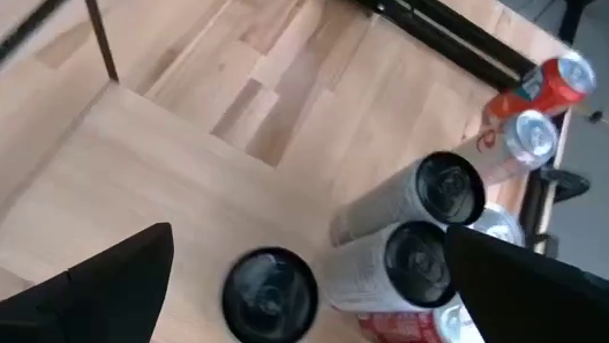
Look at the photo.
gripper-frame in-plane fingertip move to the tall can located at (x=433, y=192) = Right: 3.6 inches, down: 1.7 inches.
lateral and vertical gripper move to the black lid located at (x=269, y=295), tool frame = Left: 0.9 inches, down: 6.9 inches.
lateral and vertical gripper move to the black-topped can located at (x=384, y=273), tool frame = Right: 2.0 inches, down: 3.1 inches.
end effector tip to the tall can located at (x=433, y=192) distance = 6.7 inches.
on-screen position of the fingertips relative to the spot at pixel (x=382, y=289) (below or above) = Above.
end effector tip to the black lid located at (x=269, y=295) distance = 10.4 inches.
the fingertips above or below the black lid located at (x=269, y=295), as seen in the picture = Above.
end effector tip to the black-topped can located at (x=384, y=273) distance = 5.2 inches.
